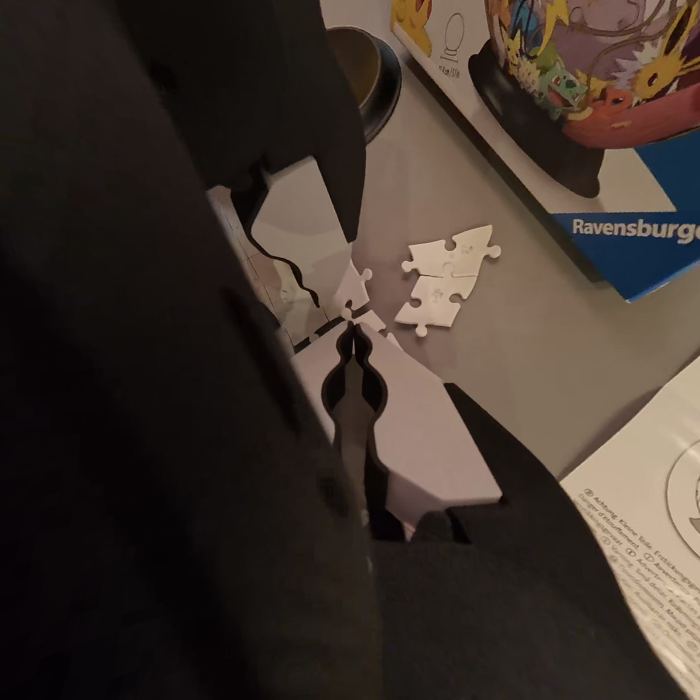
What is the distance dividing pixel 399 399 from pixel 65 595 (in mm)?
74

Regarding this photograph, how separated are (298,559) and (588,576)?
0.160 feet

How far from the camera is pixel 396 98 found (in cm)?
18.0

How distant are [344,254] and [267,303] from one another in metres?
0.08

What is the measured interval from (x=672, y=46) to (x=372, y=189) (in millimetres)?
121

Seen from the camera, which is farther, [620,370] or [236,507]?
[620,370]

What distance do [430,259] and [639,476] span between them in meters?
0.12

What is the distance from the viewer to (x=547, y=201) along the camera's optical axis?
0.13 meters

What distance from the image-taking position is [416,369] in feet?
0.33

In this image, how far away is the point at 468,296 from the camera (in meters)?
0.15

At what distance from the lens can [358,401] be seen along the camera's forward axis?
157mm

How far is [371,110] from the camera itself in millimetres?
177

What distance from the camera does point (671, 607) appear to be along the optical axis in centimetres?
10.7

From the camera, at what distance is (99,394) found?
26 mm

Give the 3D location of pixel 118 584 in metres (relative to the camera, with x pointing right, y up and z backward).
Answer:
(-0.021, -0.022, -0.029)

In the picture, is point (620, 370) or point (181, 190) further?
point (620, 370)

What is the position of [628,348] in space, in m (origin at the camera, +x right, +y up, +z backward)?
(0.115, 0.001, -0.126)

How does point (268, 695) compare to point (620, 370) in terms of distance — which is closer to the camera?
point (268, 695)

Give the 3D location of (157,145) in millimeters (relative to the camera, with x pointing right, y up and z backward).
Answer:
(-18, 20, -30)

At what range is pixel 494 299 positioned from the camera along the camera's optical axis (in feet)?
0.48

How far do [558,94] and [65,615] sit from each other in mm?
169

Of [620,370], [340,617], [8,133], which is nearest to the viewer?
[8,133]

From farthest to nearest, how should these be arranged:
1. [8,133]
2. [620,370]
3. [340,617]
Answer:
1. [620,370]
2. [340,617]
3. [8,133]
